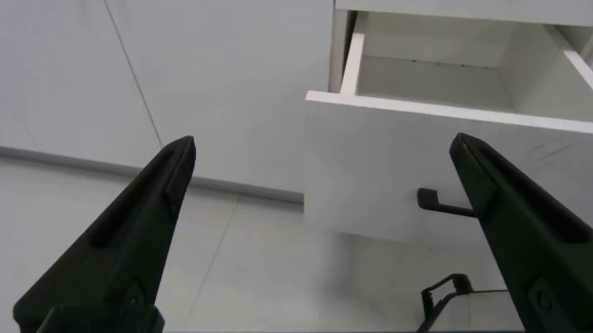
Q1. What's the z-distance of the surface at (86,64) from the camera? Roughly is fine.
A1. About 67 centimeters.

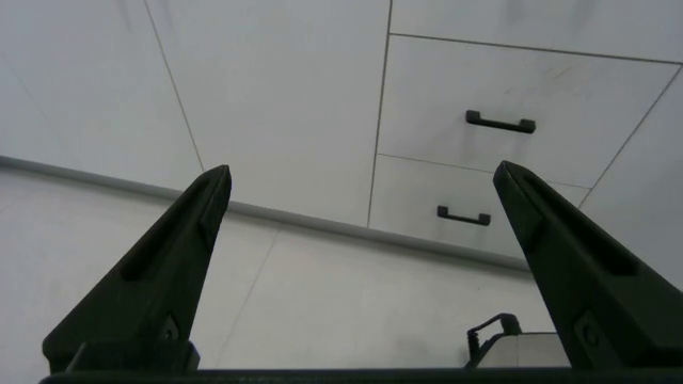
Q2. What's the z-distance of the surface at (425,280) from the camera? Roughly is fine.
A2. About 81 centimeters.

